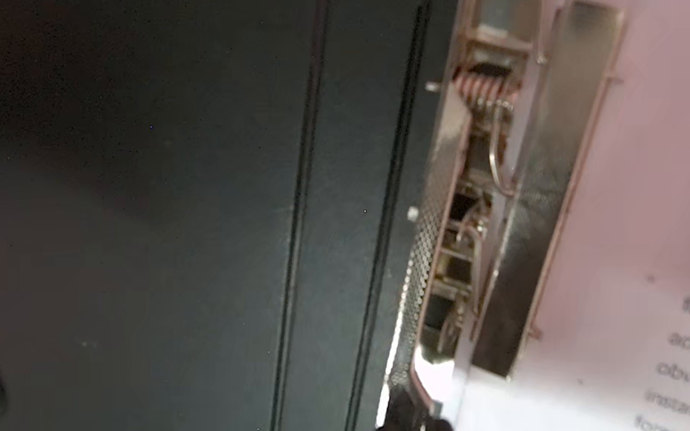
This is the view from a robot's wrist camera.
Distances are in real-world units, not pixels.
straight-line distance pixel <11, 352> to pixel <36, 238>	44 millimeters.
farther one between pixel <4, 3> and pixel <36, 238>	Pixel <36, 238>.
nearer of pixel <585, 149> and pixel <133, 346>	Pixel <585, 149>.
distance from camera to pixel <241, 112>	109 millimeters.
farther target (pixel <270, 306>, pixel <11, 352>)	Pixel <11, 352>.
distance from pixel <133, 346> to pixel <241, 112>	76 millimeters.
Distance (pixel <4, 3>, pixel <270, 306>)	89 millimeters.
